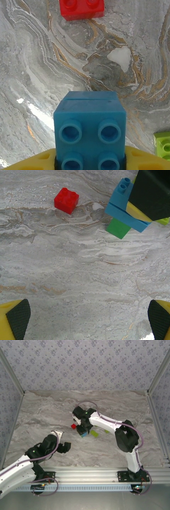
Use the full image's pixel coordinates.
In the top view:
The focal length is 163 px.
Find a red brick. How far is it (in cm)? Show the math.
Pixel: (81, 5)
Opposite edges: (60, 7), (104, 7)
Span in pixels = 104 - 60 = 44 px
Real span: about 3.1 cm
Distance from the camera = focal length * real span / span in pixels = 163 * 3.1 / 44 = 11.5 cm
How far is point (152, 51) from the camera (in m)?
0.135
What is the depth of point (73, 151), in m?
0.073
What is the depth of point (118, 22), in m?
0.132
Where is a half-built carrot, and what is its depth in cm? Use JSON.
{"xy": [89, 140], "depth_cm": 7.1}
